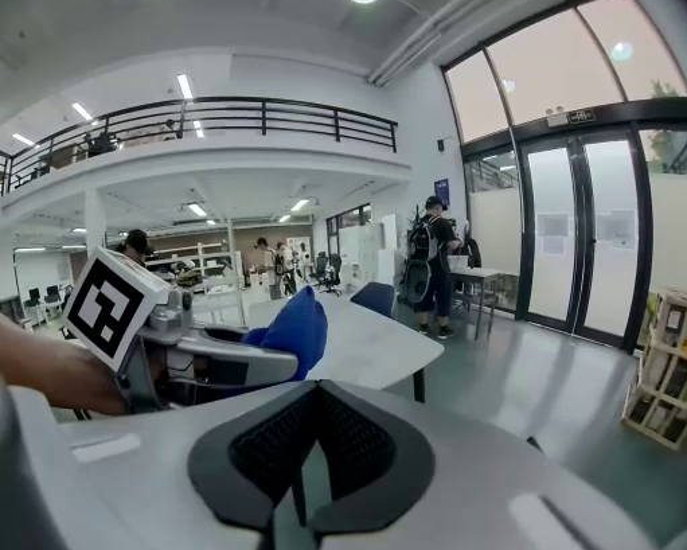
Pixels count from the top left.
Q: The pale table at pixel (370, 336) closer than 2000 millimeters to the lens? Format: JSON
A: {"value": true}
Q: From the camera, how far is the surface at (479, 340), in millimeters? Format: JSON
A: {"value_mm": 2080}
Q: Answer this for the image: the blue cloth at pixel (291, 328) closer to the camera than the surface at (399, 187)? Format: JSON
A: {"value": true}
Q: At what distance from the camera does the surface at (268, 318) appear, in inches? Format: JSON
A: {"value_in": 43.6}
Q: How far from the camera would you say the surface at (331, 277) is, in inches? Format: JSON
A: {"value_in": 214.8}
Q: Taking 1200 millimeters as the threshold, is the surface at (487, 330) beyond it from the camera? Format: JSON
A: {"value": true}
